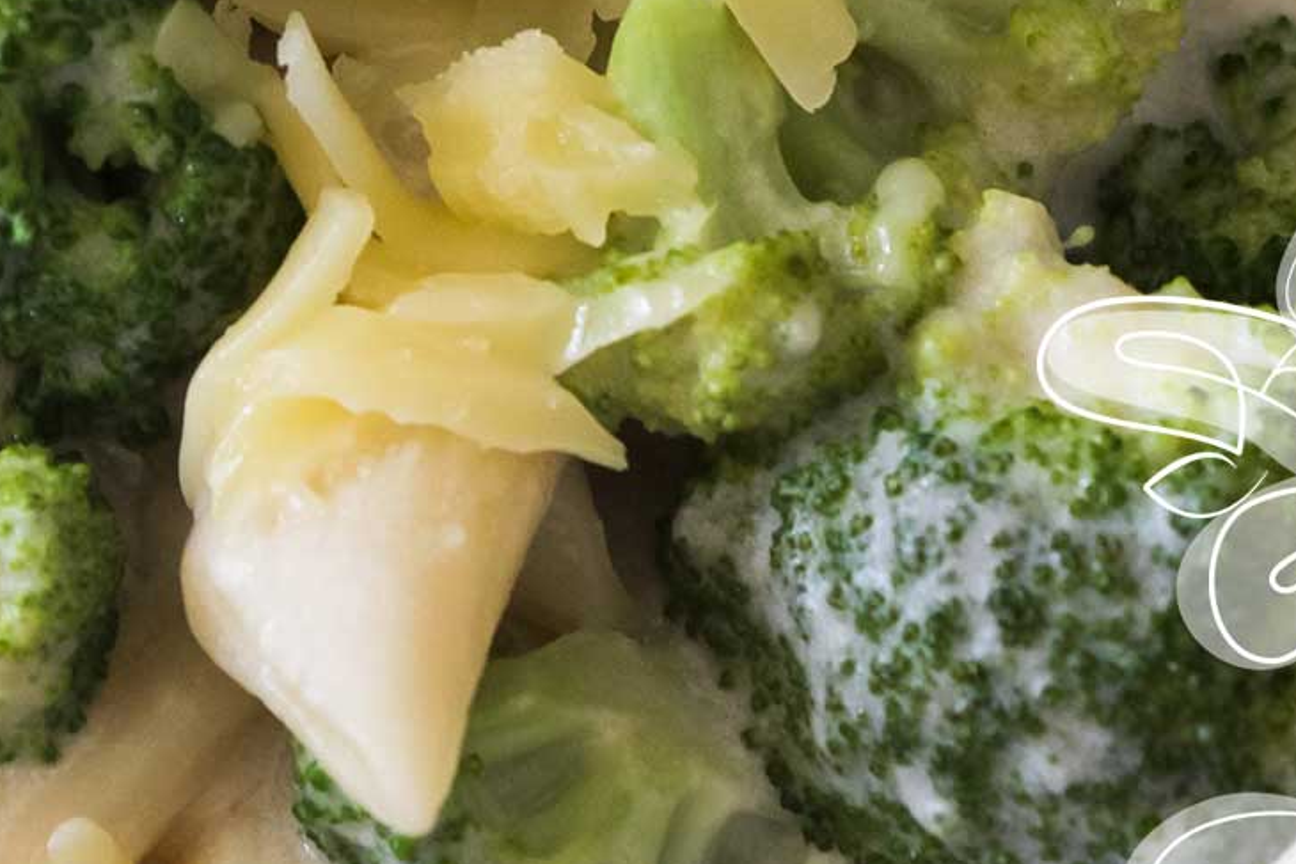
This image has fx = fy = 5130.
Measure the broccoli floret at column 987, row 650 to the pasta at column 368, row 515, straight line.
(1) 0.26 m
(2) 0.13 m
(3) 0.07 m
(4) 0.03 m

4

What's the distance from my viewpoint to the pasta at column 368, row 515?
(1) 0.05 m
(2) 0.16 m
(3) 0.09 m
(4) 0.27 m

4

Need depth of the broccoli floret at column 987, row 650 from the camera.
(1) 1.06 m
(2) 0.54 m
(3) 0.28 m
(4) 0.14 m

3

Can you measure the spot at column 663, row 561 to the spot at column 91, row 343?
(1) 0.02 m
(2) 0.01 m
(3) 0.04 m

3

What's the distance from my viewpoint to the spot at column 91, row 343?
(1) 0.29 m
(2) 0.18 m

1

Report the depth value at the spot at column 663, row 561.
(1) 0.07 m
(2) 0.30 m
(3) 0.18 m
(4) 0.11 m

2

